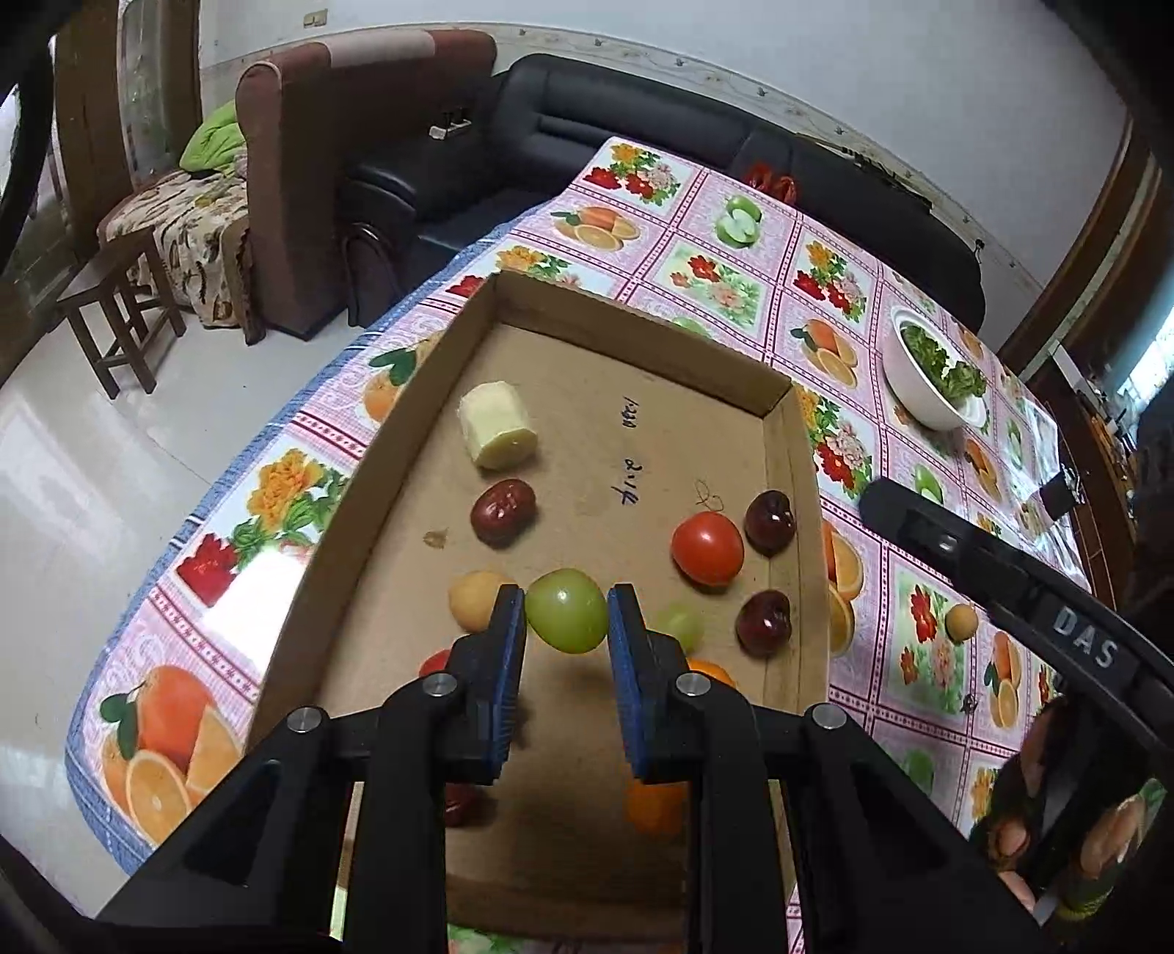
Locate the tomato @ [706, 549] first; is the tan fruit @ [470, 600] on its left or right side in the image?
[A] right [B] left
[B]
Estimate the width of the pale yellow chunk: is it above 0.02 metres?
[A] No [B] Yes
[B]
Should the pale yellow chunk go down or up in the frame in order to reach the green fruit @ [567, 621]?
[A] up [B] down
[B]
Taking the cardboard box @ [632, 335] as the reference, is the tan fruit @ [470, 600] closer or farther from the camera's point of view?
[A] closer [B] farther
[A]
in the photo, does the pale yellow chunk have to go down or up to get to the tan fruit @ [470, 600]?
[A] up [B] down
[B]
Measured against the tomato @ [706, 549], does the pale yellow chunk sit left or right in the frame?
[A] left [B] right
[A]
Tell me whether the tomato @ [706, 549] needs to go down or up in the image to reach the cardboard box @ [632, 335].
[A] down [B] up
[B]
Seen from the camera, does the green fruit @ [567, 621] have to move closer or farther to get over to the pale yellow chunk?
[A] closer [B] farther
[B]
